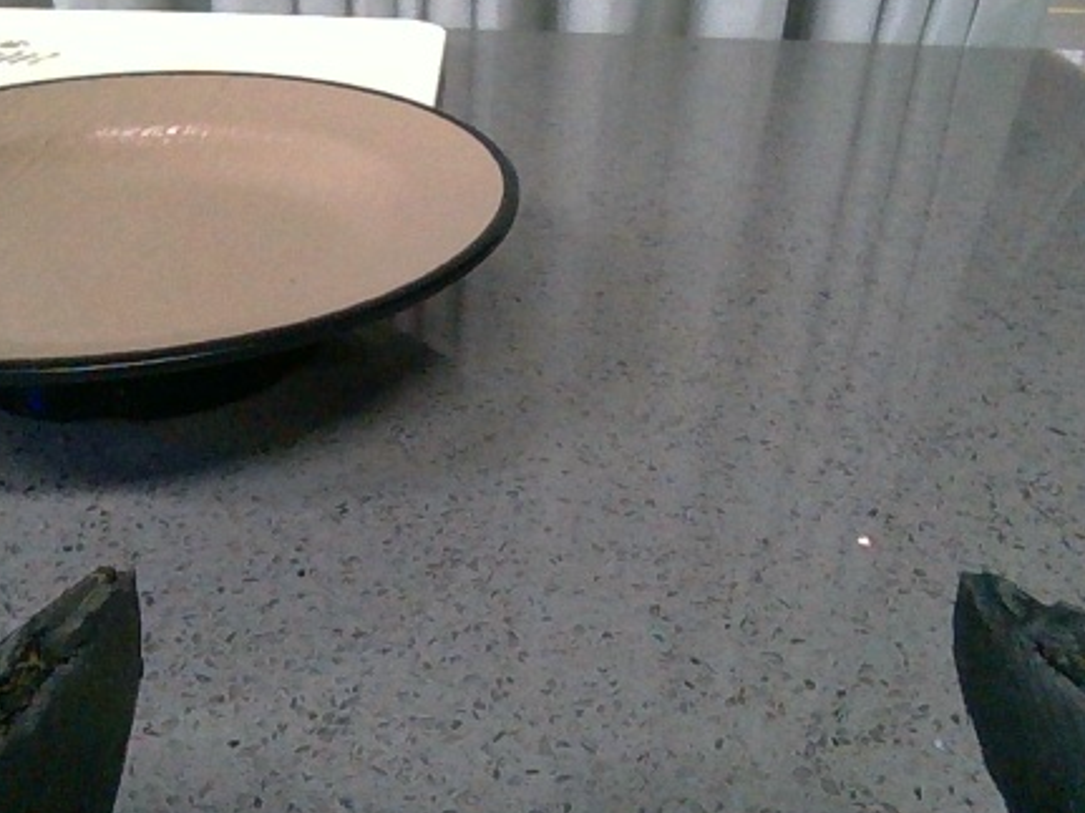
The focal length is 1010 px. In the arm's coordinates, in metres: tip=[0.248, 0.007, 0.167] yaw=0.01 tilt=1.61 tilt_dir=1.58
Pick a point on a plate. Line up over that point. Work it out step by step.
Plate: pixel (127, 225)
Spot straight below the gripper: below the image
Error right in the image ≈ -0.112 m
Error up in the image ≈ 0.232 m
Image right, in the arm's axes = (cos(yaw), sin(yaw)) = (cos(0.01), sin(0.01)) = (1.000, 0.010)
Image up, in the arm's axes = (-sin(yaw), cos(yaw)) = (-0.010, 1.000)
Move = error right × image right + error up × image up = -0.112 × (1.000, 0.010) + 0.232 × (-0.010, 1.000) = (-0.114, 0.231) m
Goal = tip + move = (0.248, 0.007) + (-0.114, 0.231) = (0.134, 0.238) m
Distance to move = √((-0.114)² + 0.231²) = 0.258 m
Lined up to begin with (within 0.02 m)? 0.258 ≥ 0.02, so no
